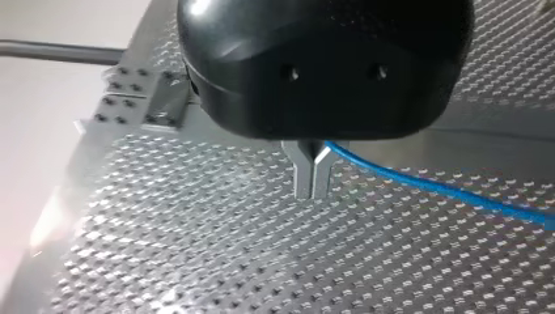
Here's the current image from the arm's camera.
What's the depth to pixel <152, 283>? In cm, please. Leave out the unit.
42.8

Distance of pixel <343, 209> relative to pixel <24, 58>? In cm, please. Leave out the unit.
60.0

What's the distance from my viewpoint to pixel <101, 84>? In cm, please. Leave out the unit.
61.6

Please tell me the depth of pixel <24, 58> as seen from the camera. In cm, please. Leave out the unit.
67.5

